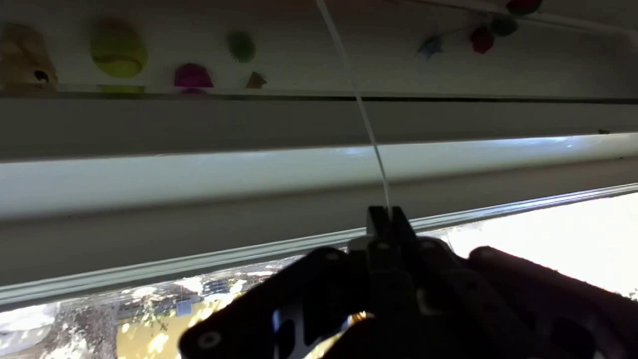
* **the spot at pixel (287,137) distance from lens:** 30.6 cm.
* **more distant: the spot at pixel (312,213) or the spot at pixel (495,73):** The spot at pixel (495,73).
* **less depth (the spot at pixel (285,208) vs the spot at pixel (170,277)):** The spot at pixel (170,277).
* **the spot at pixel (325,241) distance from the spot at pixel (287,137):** 12.6 cm.
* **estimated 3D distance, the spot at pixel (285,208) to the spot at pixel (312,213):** 2.9 cm.
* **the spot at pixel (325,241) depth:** 37.7 cm.
